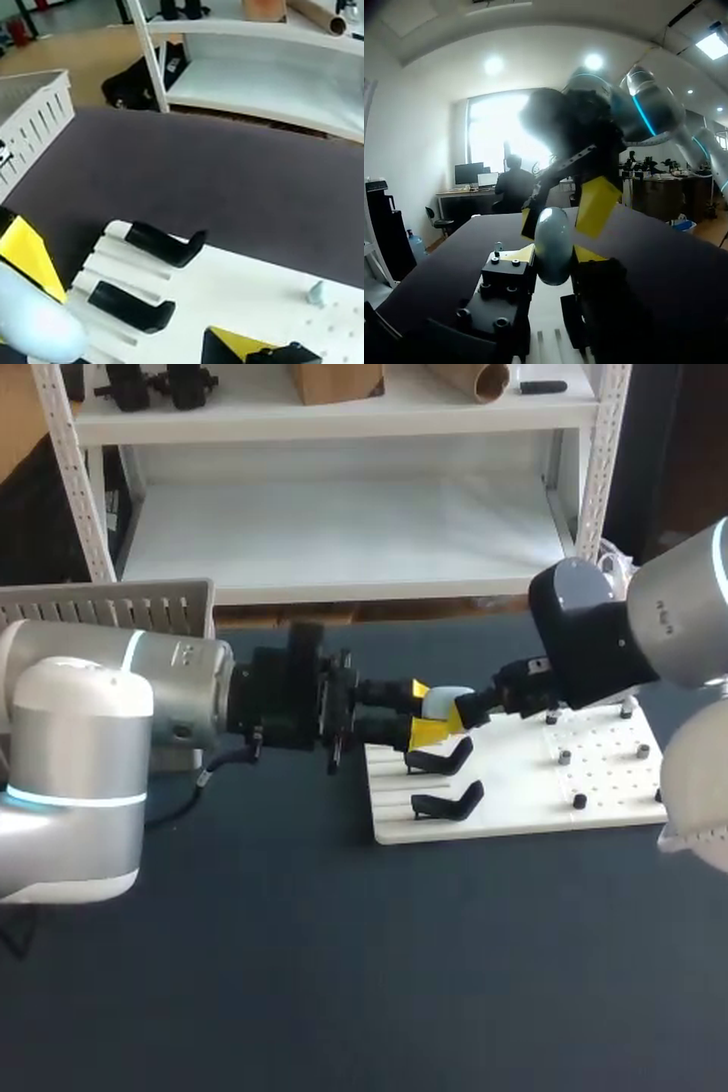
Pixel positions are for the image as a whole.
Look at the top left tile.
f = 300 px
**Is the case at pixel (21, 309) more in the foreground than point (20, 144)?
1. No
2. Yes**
2

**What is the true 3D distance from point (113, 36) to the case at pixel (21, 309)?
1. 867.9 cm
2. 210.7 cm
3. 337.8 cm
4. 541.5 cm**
3

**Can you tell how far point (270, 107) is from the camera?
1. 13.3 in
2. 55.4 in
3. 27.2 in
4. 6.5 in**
2

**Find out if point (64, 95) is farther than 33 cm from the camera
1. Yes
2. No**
1

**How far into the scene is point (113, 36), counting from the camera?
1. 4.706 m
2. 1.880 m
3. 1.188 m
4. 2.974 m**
4

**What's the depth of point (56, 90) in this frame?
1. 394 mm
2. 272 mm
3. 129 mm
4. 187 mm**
1

